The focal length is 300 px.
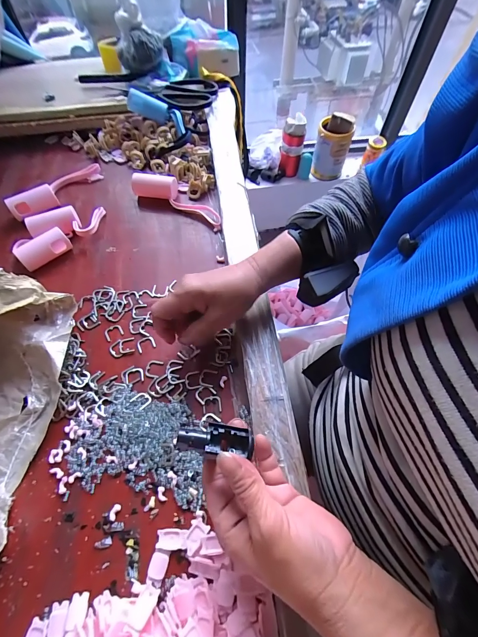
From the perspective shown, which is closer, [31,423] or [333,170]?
[31,423]

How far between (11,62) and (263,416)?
1.011 m

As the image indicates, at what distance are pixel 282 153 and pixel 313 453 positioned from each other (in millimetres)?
1139

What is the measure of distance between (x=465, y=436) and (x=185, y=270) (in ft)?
1.107

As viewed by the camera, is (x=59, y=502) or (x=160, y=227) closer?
(x=59, y=502)

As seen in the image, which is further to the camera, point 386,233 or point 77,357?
point 77,357

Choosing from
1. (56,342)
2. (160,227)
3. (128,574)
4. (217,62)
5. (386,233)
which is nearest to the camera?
(386,233)

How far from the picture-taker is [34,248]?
385 millimetres

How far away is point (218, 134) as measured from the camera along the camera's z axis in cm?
49.6

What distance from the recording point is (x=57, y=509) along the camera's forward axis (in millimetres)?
267

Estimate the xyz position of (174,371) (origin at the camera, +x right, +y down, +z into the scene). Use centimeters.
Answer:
(-7.0, 5.7, 33.0)

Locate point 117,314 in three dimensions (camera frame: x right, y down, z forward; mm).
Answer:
(-146, -5, 366)

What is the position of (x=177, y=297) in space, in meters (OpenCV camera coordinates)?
(-0.056, -0.019, 0.279)

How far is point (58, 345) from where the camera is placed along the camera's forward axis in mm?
311

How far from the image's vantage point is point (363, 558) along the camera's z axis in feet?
0.631

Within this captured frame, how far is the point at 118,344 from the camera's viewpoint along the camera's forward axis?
346 millimetres

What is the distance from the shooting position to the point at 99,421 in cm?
30.1

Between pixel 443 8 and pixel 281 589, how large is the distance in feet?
4.778

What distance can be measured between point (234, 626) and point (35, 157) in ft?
2.258

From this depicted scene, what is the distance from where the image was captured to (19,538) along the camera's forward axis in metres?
0.257

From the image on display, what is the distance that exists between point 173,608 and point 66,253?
399mm

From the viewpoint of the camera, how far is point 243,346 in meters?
0.329

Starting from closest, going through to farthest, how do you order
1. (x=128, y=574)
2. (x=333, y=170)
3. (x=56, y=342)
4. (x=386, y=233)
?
(x=386, y=233) → (x=128, y=574) → (x=56, y=342) → (x=333, y=170)
